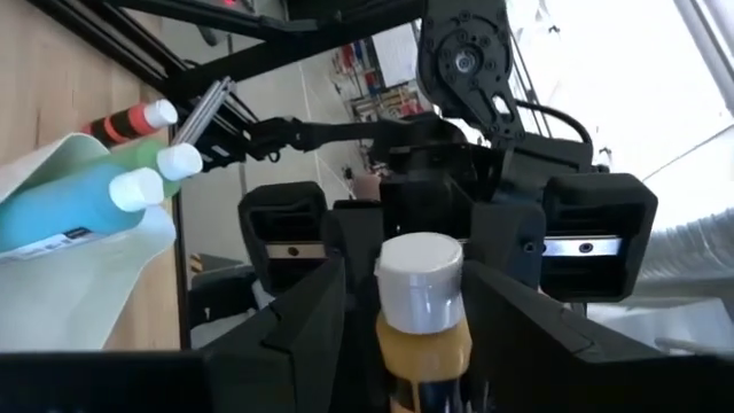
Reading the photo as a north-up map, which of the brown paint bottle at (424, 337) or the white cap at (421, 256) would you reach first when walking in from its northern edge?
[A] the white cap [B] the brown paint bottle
A

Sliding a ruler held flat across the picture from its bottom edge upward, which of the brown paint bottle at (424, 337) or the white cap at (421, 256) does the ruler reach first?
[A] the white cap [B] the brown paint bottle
B

